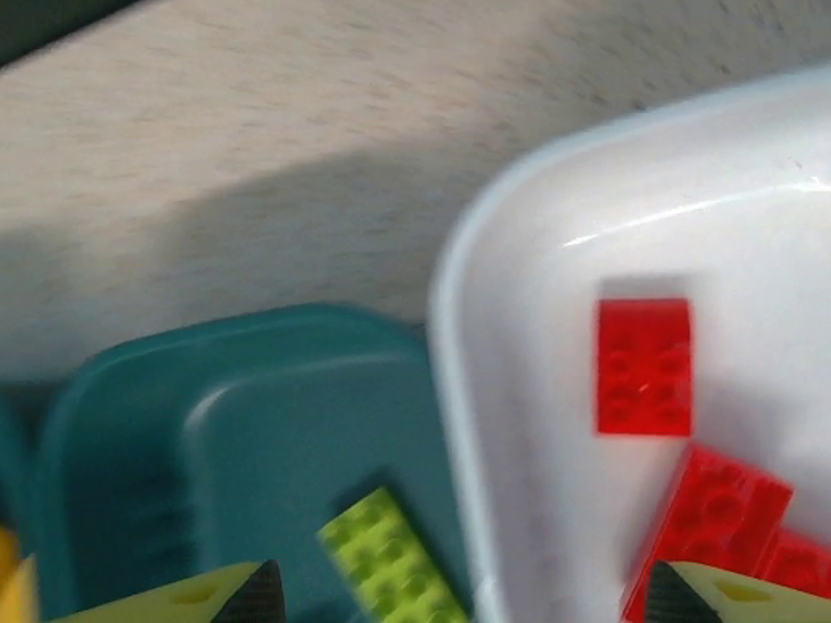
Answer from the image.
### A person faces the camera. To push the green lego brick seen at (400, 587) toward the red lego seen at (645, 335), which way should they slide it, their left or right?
Left.

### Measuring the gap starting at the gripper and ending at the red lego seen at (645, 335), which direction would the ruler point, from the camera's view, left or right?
Right.

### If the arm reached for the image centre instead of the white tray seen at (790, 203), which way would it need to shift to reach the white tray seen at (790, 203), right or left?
Right.

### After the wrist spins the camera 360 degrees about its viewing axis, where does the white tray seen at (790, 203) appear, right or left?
Right.

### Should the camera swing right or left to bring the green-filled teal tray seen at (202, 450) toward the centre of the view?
Left.

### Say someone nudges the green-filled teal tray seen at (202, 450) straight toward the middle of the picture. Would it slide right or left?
Right.

